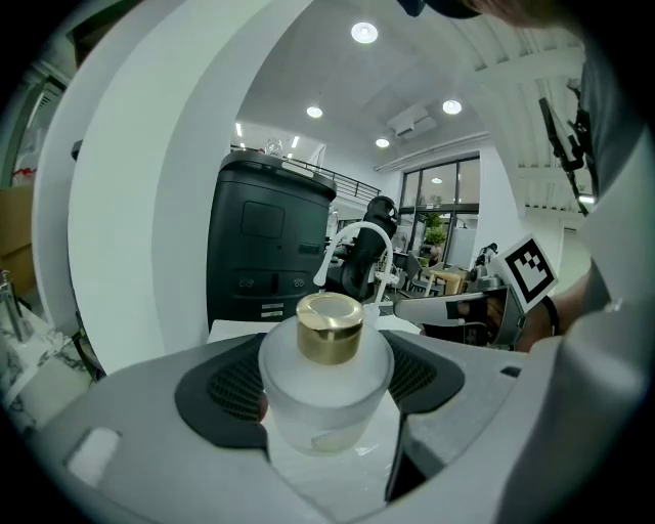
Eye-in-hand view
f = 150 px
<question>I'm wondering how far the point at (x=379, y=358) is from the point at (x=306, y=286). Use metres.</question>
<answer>Straight line: 0.67 metres.</answer>
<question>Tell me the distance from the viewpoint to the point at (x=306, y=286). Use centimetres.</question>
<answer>73 centimetres.</answer>
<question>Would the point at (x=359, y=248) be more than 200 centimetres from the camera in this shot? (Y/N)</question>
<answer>N</answer>
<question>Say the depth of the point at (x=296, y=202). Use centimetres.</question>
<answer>61 centimetres from the camera.</answer>
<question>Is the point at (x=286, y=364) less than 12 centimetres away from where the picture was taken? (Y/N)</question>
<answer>Y</answer>
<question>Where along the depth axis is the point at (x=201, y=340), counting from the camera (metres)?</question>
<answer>I'd say 0.31 metres.</answer>
